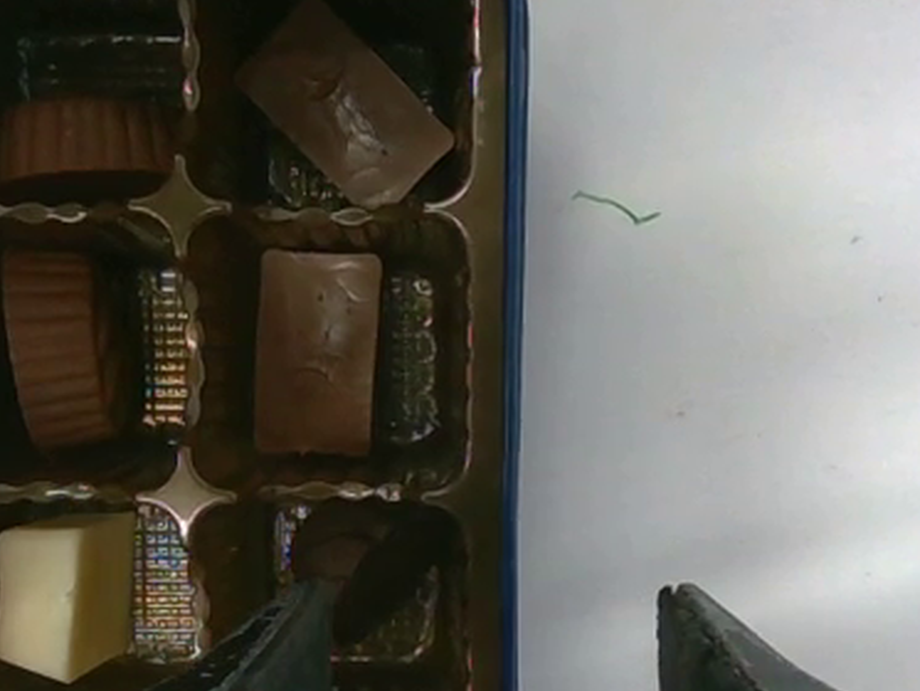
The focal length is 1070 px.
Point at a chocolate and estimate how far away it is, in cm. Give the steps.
Location: (321, 85)
Edge pixels: (273, 34), (415, 182)
Size in the image = √((415 - 273)² + (182 - 34)²) = 205 px
Actual size ≈ 3.4 cm
Depth = focal length × actual size / size in the image = 1070 × 3.4 / 205 = 17.7 cm
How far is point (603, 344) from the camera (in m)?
0.211
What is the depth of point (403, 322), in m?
0.200
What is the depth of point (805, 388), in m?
0.216
